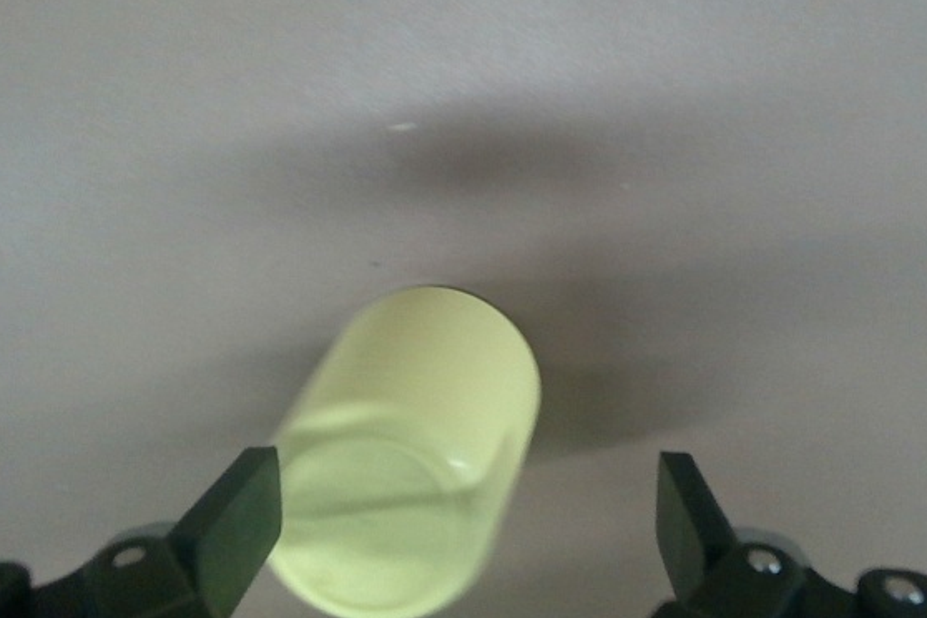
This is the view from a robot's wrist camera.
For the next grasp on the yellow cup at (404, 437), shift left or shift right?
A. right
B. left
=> B
